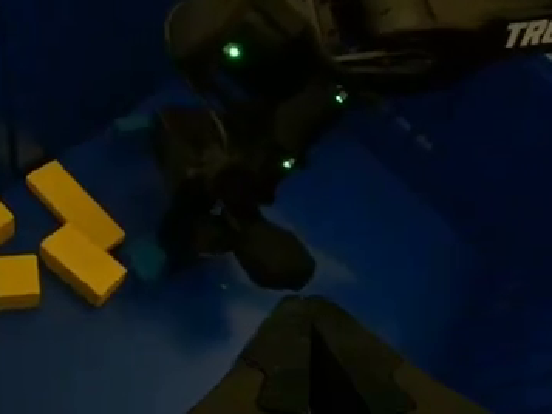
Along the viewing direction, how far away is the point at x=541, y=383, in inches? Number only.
12.0

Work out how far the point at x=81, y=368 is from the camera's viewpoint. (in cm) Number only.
33.8

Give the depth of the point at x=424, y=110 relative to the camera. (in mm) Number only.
503

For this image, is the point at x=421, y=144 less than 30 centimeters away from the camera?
no

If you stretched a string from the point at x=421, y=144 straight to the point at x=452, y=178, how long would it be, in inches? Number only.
1.8

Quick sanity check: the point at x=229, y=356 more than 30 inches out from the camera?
no

